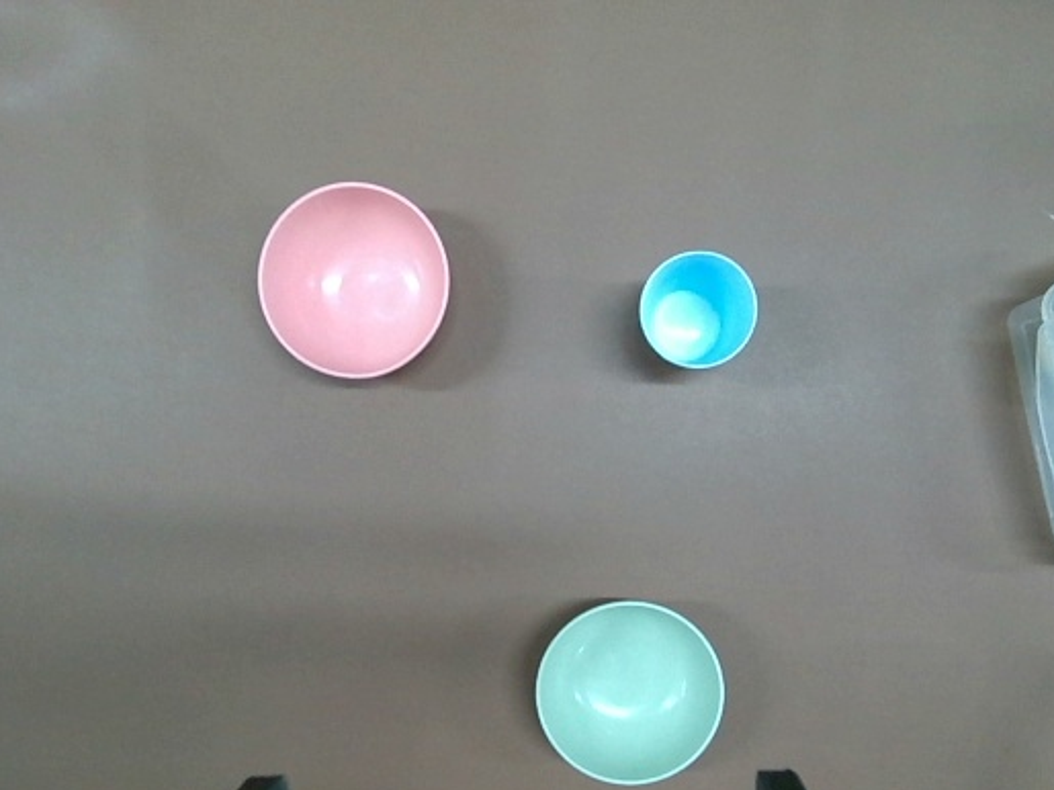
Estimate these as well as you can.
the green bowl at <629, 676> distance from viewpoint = 61.2 centimeters
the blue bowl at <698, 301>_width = 8.2 centimeters
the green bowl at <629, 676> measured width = 13.7 centimeters
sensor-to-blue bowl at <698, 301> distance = 58.3 centimeters
